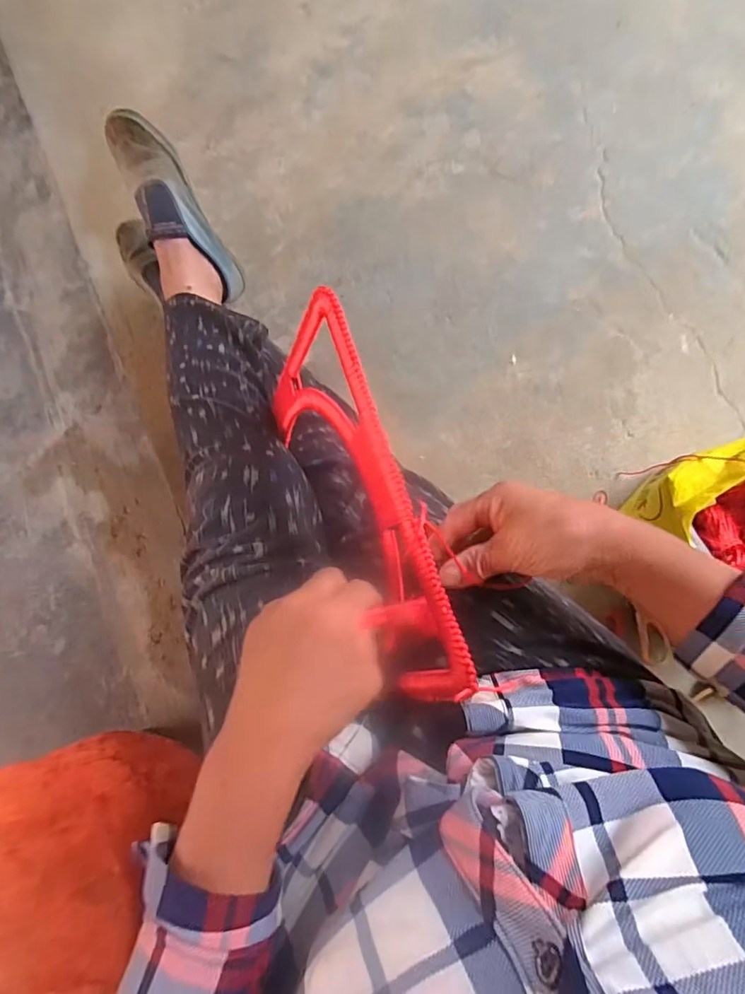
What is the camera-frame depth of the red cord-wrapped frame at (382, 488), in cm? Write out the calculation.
Edge pixels: (306, 306), (464, 699)
Physical size parallel to the image plane ≈ 36.6 cm
Size in pixels = √((464 - 306)² + (699 - 306)²) = 424 px
Focal length ≈ 500 px
Distance from the camera = focal length · physical size / size in pixels = 500 · 36.6 / 424 = 43.2 cm
